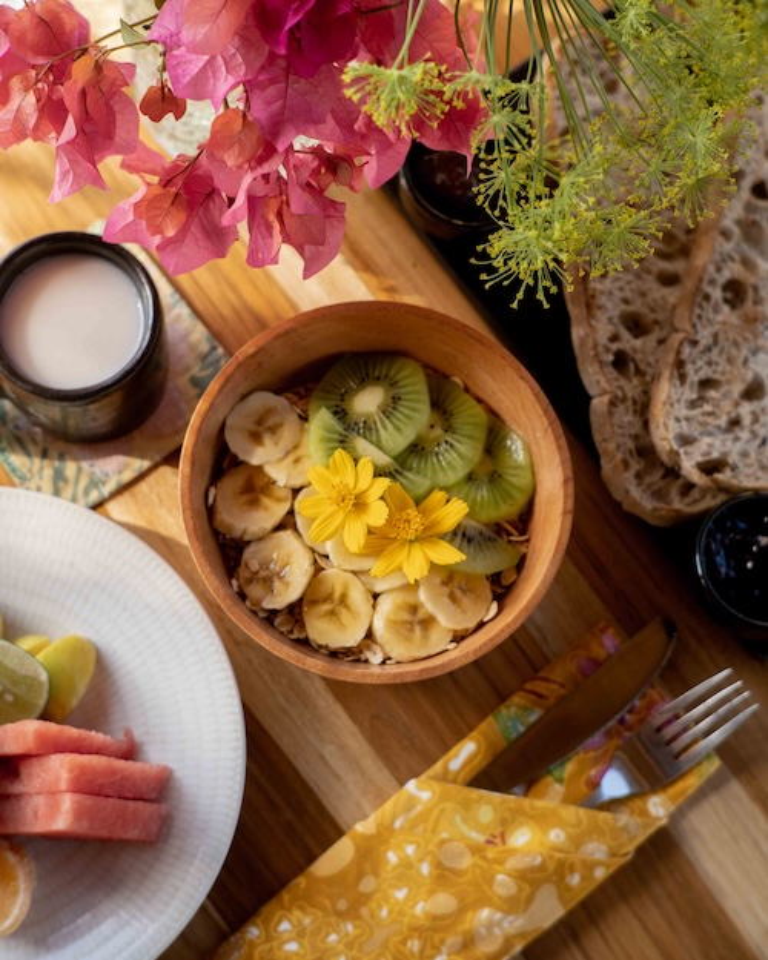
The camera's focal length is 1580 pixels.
**Question:** I'm curious how wide the wooden bowl at column 435, row 350 is. Don't use digits.
**Answer:** One hundred forty-one millimetres

**Question:** Please compute the straight-line distance between the wooden bowl at column 435, row 350 and the small dark bowl at column 441, row 194. Don't use digits.
**Answer:** Seventy-seven millimetres

**Question:** Along the viewing direction, how far away is the small dark bowl at column 441, row 194? Don't use digits.
**Answer:** Six hundred thirty-three millimetres

**Question:** the depth at the sliced bread at column 630, row 349? Don't use digits.
**Answer:** Six hundred thirty-eight millimetres

**Question:** Looking at the picture, what's the actual width of the gold knife at column 582, row 710? Don't use digits.
**Answer:** Nineteen millimetres

